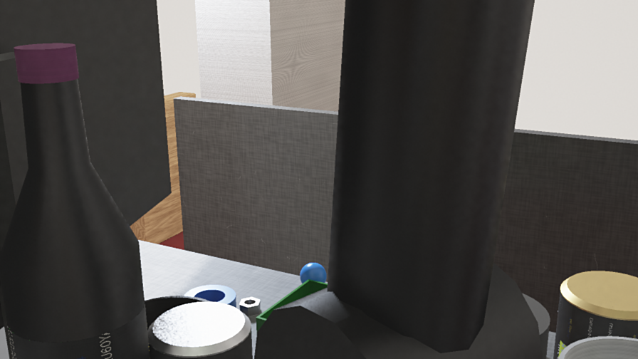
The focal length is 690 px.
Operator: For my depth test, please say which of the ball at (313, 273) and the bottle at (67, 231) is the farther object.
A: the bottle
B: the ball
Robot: B
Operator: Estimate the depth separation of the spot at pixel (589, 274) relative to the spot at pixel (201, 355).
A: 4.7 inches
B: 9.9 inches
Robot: A
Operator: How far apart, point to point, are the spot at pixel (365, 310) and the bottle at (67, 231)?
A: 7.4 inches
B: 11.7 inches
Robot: A
